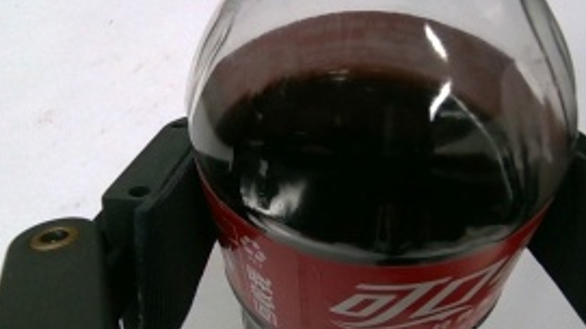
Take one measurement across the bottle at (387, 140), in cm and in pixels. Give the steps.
True size ~ 6.5 cm
Endpoints: (193, 140), (574, 140)
Apparent size = 574 - 193 = 381 px
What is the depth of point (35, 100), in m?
0.25
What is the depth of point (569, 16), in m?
0.33
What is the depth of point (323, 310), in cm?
7.6
